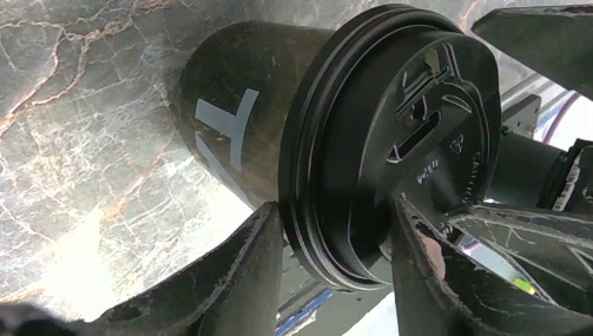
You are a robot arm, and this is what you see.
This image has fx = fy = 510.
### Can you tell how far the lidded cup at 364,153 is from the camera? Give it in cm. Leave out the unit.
12.9

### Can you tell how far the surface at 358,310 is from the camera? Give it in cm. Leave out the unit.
38.2

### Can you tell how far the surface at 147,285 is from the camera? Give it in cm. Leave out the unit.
23.5

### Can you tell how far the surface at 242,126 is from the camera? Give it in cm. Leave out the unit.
16.1

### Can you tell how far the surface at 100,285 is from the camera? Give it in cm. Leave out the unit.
21.7

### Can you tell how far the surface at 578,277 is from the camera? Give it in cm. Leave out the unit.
16.8

